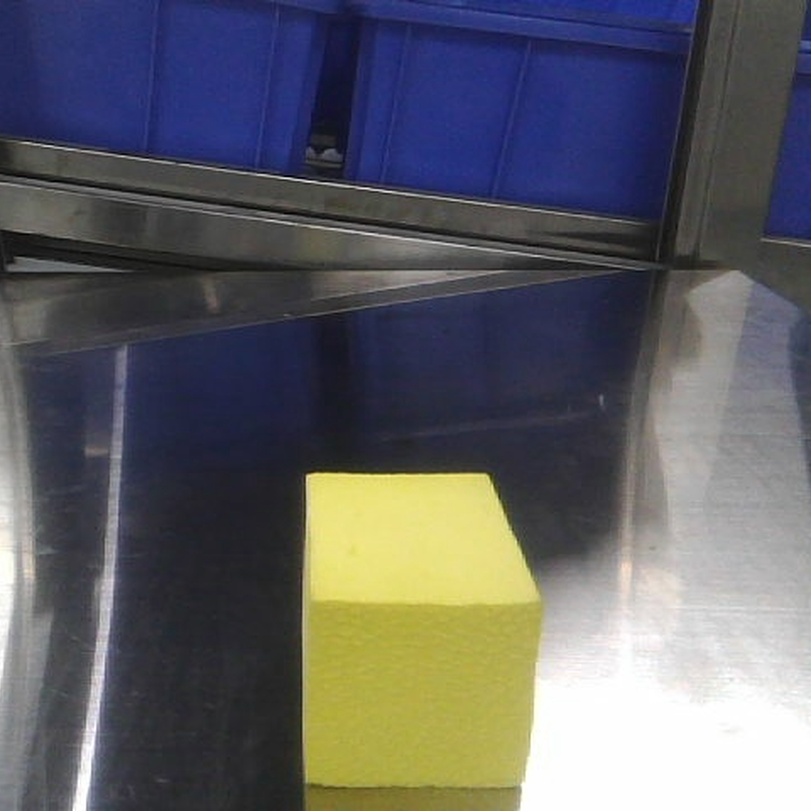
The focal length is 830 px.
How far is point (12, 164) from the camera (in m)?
0.717
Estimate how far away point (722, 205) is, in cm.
65.2
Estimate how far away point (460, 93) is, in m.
0.718
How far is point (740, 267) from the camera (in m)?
0.673
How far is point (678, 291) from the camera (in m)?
0.691
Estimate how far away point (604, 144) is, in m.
0.721
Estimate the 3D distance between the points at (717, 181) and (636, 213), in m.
0.100
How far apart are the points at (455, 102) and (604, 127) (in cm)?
13.0
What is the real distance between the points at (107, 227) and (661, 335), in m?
0.476
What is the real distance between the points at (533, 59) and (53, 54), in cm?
41.0
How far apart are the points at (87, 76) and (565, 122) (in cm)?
41.7
